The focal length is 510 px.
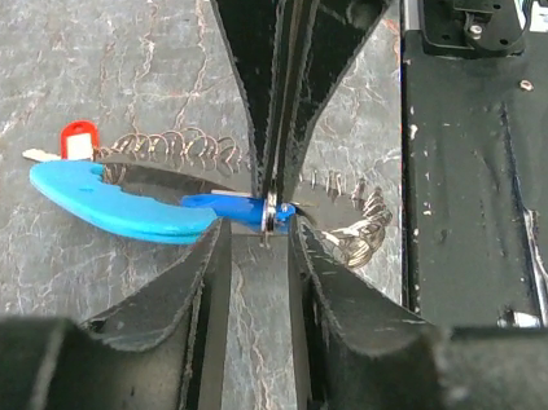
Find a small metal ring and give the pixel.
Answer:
(268, 211)

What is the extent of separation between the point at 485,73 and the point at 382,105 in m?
0.078

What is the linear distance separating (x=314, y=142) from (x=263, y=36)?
0.667 ft

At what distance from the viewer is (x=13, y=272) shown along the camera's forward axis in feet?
0.875

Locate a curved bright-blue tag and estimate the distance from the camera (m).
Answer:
(109, 206), 0.171 m

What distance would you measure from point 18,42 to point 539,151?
36.4 cm

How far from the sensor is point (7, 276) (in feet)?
0.871

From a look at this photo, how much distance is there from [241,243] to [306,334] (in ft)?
0.505

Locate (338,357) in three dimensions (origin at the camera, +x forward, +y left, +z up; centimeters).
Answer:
(7.1, -0.9, -2.1)

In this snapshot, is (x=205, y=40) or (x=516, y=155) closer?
(x=516, y=155)

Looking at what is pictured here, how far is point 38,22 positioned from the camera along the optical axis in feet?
1.222

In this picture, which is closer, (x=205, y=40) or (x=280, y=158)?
(x=280, y=158)

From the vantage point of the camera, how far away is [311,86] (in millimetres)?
124

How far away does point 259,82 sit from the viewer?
0.124 m

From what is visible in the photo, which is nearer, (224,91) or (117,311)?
(117,311)

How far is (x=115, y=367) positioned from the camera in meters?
0.045

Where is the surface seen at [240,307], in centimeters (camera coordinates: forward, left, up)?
(25.8, 1.7, -5.1)

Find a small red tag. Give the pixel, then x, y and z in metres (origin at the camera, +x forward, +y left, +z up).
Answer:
(77, 136), at (0.307, 0.121, 0.042)

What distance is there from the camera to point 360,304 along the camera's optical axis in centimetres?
8.9

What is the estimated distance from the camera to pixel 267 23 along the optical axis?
10.8 centimetres
